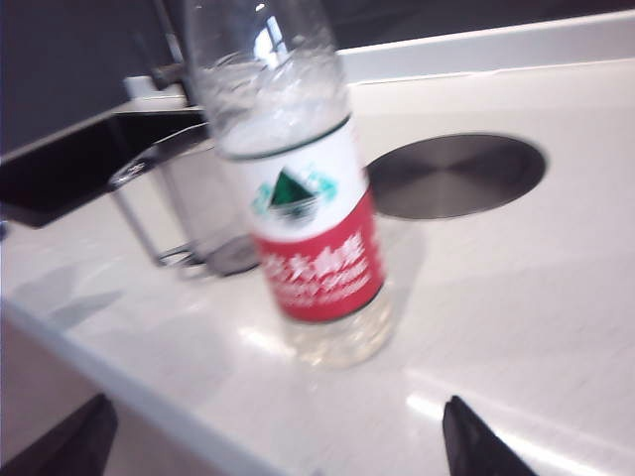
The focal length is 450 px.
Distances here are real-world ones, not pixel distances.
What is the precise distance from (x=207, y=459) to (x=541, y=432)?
15.3cm

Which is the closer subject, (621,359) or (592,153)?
(621,359)

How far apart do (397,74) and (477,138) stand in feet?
0.993

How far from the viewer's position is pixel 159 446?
23.5 centimetres

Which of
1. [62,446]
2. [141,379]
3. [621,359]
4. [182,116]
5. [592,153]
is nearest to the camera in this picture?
[62,446]

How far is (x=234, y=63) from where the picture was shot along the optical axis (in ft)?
0.546

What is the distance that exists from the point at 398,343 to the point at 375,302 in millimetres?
33

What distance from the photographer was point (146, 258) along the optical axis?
0.411 m

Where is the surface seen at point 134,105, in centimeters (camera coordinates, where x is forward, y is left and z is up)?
(110.1, 45.8, 31.8)

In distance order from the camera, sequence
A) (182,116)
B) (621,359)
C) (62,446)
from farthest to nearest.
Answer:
(182,116)
(621,359)
(62,446)

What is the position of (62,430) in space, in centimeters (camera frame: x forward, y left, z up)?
(8.4, 4.9, -3.6)

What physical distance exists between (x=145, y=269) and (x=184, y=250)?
59 mm

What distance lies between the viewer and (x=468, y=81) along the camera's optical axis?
0.634m

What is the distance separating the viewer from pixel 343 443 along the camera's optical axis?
0.209 meters

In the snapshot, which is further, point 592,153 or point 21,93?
point 21,93

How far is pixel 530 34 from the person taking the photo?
578 mm

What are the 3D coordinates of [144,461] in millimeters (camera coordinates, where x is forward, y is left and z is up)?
(232, 91, -115)

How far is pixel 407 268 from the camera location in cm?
30.8

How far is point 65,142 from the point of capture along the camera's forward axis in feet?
2.885

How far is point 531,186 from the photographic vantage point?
35.8 centimetres

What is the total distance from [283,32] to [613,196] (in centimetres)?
27.5

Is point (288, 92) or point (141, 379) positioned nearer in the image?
point (288, 92)

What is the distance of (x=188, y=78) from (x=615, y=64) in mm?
729
